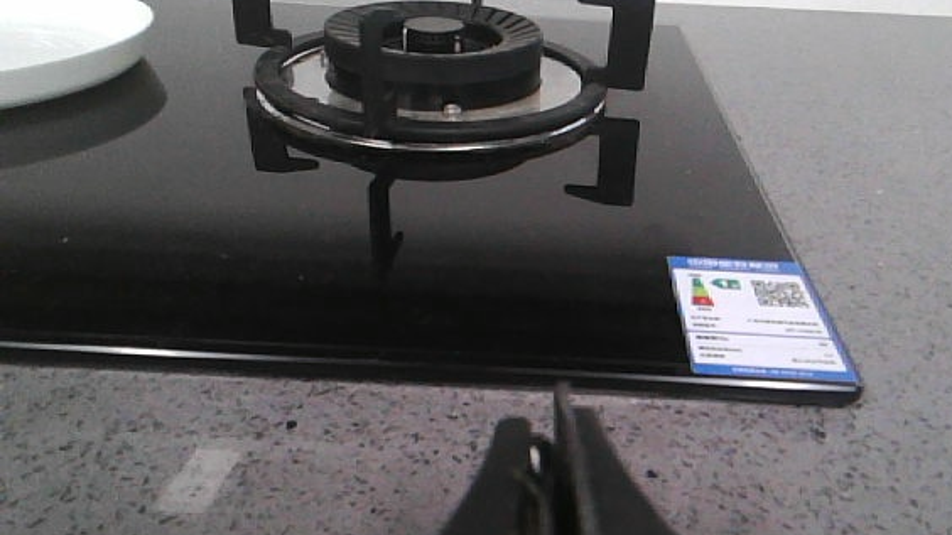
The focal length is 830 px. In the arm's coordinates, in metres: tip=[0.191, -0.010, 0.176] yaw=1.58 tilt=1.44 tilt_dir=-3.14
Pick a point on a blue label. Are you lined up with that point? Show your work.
Blue label: pixel (758, 318)
Where the gripper would land if lowered vertically: below the picture
Gap right in the picture ≈ 0.065 m
Gap up in the picture ≈ 0.128 m
Picture right, in the arm's axes = (cos(yaw), sin(yaw)) = (cos(1.58), sin(1.58)) = (-0.009, 1.000)
Picture up, in the arm's axes = (-sin(yaw), cos(yaw)) = (-1.000, -0.009)
Move = gap right × picture right + gap up × picture up = 0.065 × (-0.009, 1.000) + 0.128 × (-1.000, -0.009) = (-0.129, 0.064) m
Target = tip + move = (0.191, -0.010) + (-0.129, 0.064) = (0.062, 0.054) m
Length of the move = √((-0.129)² + 0.064²) = 0.144 m
Lined up (within 0.02 m)? 0.144 ≥ 0.02, so no
